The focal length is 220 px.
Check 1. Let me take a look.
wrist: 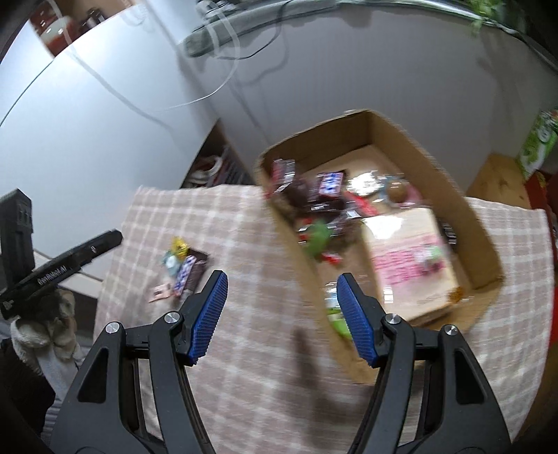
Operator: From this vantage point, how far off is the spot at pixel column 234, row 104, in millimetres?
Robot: It's 621 millimetres away.
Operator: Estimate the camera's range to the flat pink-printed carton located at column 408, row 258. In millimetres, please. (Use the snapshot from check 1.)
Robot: Estimated at 165 millimetres.
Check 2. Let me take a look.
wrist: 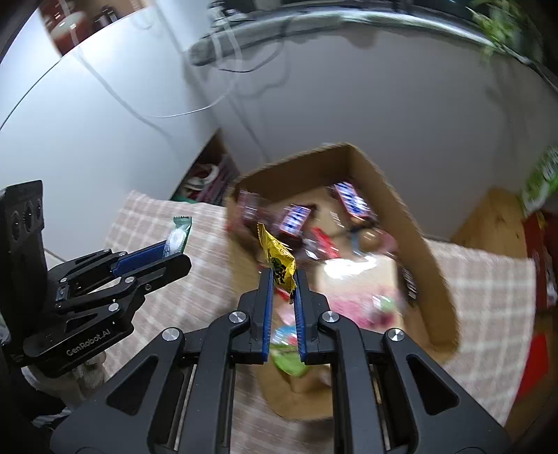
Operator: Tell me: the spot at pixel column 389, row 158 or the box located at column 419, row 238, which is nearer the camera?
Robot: The box located at column 419, row 238 is in front.
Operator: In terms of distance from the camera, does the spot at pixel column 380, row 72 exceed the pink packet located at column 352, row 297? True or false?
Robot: true
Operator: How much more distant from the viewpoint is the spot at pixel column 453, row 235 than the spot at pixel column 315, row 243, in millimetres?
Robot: Close to 503 millimetres.
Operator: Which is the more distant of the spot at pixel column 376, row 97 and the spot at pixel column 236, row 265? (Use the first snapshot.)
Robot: The spot at pixel column 376, row 97 is more distant.
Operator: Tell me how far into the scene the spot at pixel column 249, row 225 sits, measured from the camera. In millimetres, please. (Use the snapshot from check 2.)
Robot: That's 231 millimetres.
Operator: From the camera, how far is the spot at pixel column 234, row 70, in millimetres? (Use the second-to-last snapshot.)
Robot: That's 498 millimetres.
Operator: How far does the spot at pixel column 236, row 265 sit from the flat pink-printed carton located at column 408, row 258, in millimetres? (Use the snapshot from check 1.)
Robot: About 196 millimetres, straight-line.
